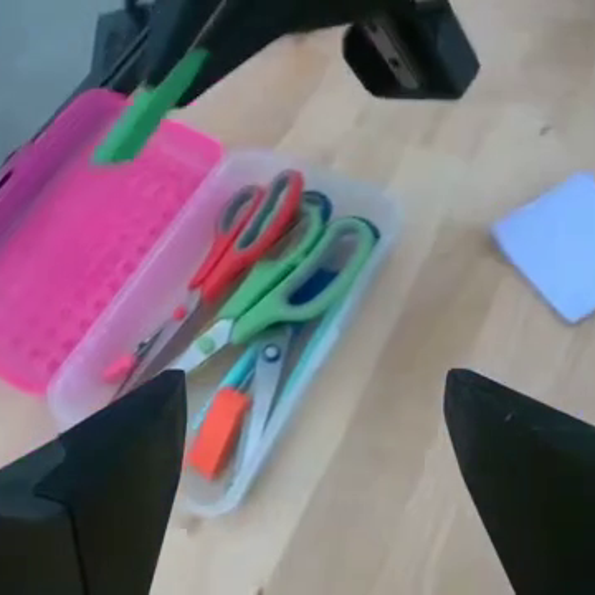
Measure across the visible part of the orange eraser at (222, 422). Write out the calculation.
True span ≈ 4.8 cm
Opposite edges: (200, 471), (237, 392)
Apparent span = √((237 - 200)² + (471 - 392)²) = 87 px
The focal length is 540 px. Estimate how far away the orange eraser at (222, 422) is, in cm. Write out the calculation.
Depth = focal length · true span / apparent span = 540 · 4.8 / 87 = 29.8 cm
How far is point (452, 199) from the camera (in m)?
0.363
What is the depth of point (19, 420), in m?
0.345
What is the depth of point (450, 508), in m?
0.274
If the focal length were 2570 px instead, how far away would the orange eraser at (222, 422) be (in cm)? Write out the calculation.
Depth = focal length · true span / apparent span = 2570 · 4.8 / 87 = 141.8 cm
